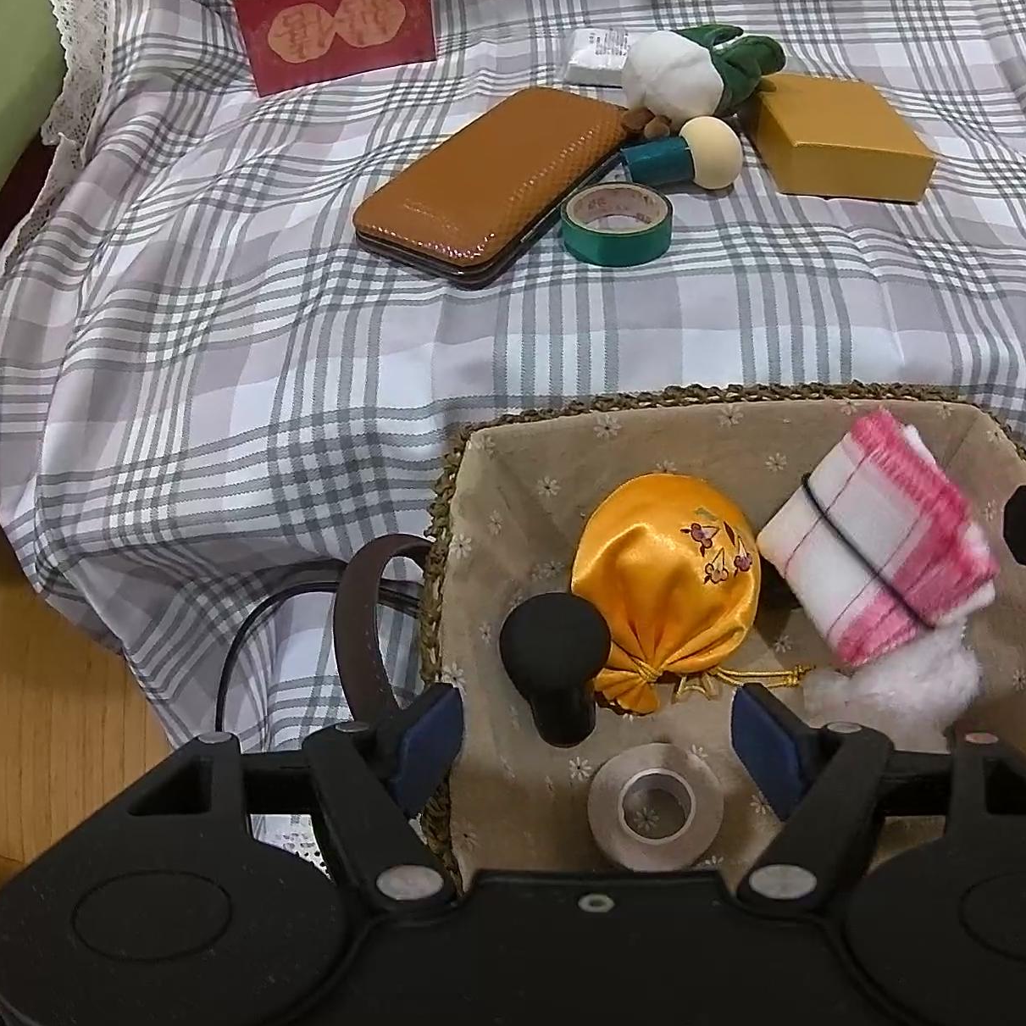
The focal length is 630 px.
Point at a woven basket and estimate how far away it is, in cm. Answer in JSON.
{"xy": [584, 413], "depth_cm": 22.4}
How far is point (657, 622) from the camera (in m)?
0.226
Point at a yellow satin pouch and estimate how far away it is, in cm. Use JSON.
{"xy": [666, 574], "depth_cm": 21.9}
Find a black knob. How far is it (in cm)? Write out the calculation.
Position in the image: (556, 653)
Edge pixels: (517, 690), (611, 640)
Apparent size = √((611 − 517)² + (690 − 640)²) = 106 px
Physical size ≈ 3.7 cm
Depth = focal length × physical size ÷ apparent size = 630 × 3.7 ÷ 106 = 22.0 cm
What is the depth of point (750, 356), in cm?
23.3
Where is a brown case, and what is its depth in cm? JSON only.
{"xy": [491, 183], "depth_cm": 24.6}
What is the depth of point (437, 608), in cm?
18.3
